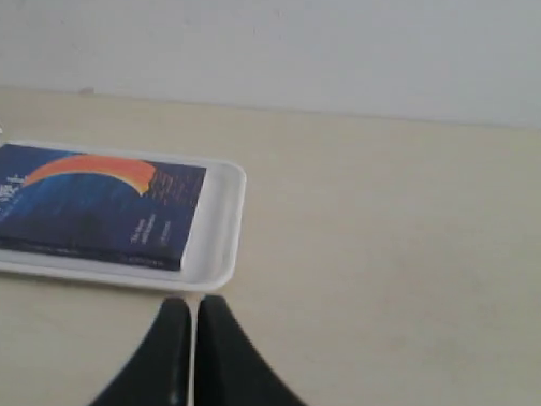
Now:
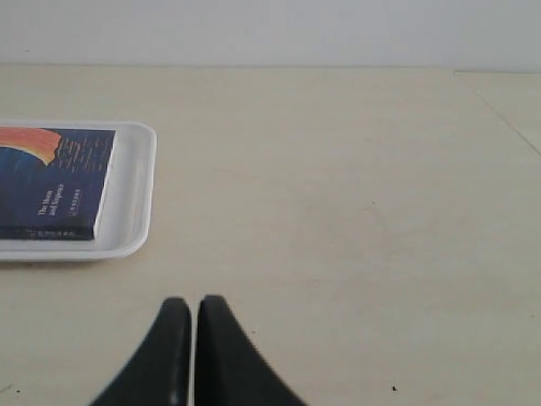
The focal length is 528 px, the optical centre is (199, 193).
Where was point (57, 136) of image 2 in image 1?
[152, 169]
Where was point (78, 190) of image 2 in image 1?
[169, 222]
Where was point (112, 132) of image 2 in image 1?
[203, 169]
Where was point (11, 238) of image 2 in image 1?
[103, 262]
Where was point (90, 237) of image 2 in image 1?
[177, 269]
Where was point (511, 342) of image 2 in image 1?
out of view
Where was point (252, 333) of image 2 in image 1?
[335, 388]
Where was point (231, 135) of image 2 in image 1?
[320, 183]
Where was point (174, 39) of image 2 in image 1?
[269, 84]
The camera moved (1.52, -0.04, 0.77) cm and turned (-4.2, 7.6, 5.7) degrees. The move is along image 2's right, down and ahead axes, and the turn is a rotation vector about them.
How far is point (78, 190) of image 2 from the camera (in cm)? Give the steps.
In image 1: (169, 222)
Lens distortion: small
Corrected for the turn = (169, 222) rotated by (4.2, -7.6, -5.7) degrees = (99, 190)
Shift in x = 99 - 78 = 21 px
Pixels from centre = 99 - 199 = -100 px
Depth = (focal length * move right - pixels from centre * move ahead) / shift = (528 * 1.52 - (-100) * 0.77) / 21 = (802.56 - (-77)) / 21 = 879.56 / 21 = 41.9 cm
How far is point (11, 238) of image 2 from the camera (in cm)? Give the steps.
In image 1: (103, 262)
Lens distortion: small
Corrected for the turn = (103, 262) rotated by (4.2, -7.6, -5.7) degrees = (35, 238)
Shift in x = 35 - 11 = 24 px
Pixels from centre = 35 - 199 = -164 px
Depth = (focal length * move right - pixels from centre * move ahead) / shift = (528 * 1.52 - (-164) * 0.77) / 24 = (802.56 - (-126.28)) / 24 = 928.84 / 24 = 38.7 cm
